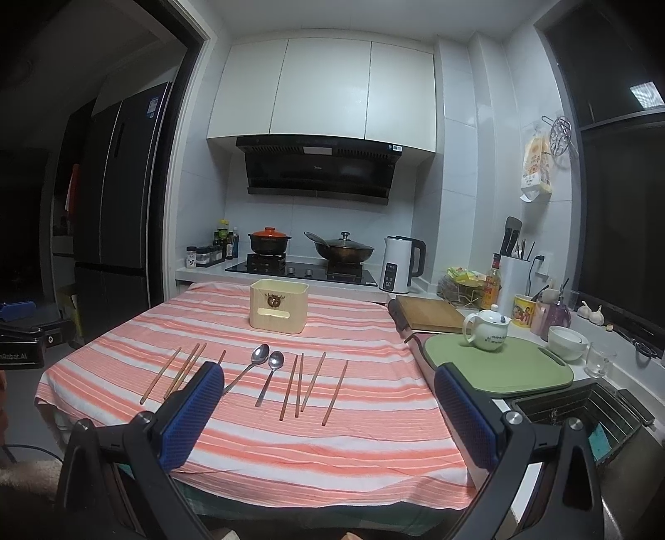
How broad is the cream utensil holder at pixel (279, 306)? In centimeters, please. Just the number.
17.3
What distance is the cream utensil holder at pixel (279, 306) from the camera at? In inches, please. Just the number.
28.0
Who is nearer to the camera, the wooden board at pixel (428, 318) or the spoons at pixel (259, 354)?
spoons
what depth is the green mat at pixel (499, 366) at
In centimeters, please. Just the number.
45.5
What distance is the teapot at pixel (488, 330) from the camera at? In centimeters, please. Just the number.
50.8
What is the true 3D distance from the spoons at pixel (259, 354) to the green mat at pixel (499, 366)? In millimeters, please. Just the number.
547
